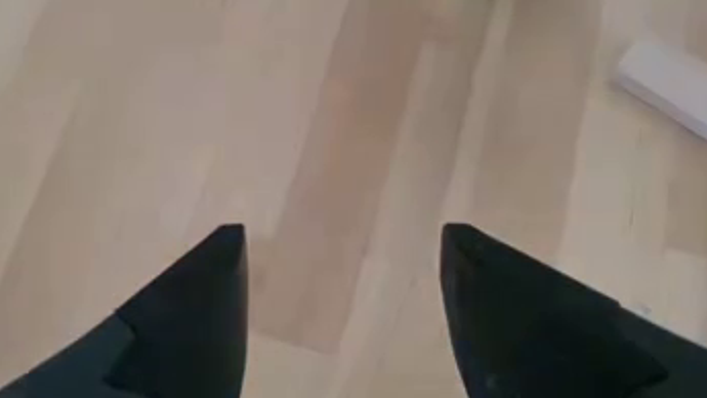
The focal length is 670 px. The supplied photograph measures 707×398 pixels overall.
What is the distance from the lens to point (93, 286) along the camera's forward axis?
34.6cm

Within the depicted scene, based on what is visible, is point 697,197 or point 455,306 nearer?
point 455,306

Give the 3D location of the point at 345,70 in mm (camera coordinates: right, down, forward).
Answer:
(-6, -74, 378)

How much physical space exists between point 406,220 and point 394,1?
0.133 metres

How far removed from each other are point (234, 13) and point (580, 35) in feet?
0.659

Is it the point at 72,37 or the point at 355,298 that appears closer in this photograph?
the point at 355,298

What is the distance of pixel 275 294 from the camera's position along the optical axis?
344 mm

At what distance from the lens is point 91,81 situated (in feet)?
1.245

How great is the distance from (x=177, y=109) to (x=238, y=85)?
0.038m

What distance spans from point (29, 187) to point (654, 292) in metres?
0.335

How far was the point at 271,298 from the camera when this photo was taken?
344 millimetres

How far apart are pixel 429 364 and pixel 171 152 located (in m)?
0.178

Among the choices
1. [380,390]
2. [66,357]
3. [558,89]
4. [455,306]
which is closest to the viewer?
[66,357]

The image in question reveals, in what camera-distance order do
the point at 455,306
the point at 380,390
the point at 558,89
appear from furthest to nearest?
1. the point at 558,89
2. the point at 380,390
3. the point at 455,306

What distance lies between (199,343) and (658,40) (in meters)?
0.371

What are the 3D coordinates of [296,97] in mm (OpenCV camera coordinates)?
(-33, -58, 374)

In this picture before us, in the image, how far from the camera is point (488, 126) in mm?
367

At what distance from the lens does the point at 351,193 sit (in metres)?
0.358

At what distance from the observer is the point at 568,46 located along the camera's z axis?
0.379 m

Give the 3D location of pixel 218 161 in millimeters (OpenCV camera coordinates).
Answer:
(-76, -21, 364)

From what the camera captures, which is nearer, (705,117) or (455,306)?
(455,306)

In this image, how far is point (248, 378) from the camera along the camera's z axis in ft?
1.093

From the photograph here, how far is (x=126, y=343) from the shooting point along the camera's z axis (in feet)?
0.212
